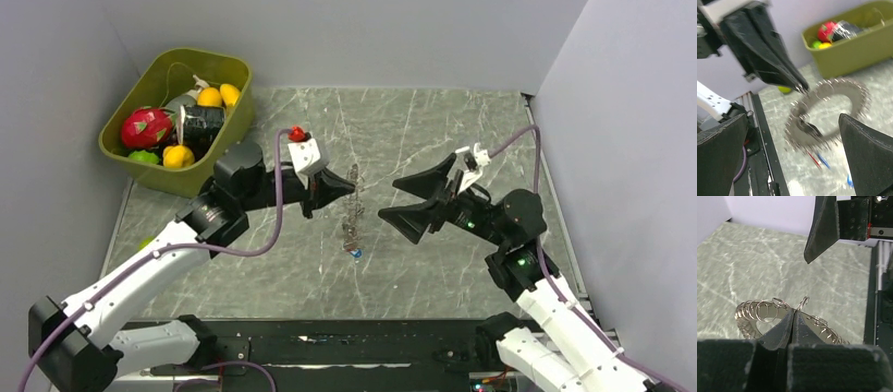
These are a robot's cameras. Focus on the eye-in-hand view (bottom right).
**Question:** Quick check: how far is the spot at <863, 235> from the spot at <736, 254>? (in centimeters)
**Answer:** about 56.2 centimetres

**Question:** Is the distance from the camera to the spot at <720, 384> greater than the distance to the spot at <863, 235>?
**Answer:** no

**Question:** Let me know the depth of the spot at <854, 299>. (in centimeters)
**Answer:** about 51.1 centimetres

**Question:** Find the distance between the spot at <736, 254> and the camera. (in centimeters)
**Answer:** about 65.5 centimetres

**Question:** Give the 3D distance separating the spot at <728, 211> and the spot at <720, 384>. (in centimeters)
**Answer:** about 92.7 centimetres

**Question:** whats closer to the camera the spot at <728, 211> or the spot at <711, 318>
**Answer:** the spot at <711, 318>

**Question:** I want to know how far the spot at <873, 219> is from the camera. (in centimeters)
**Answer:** about 19.8 centimetres

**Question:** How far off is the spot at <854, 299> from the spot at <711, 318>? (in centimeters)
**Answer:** about 45.3 centimetres

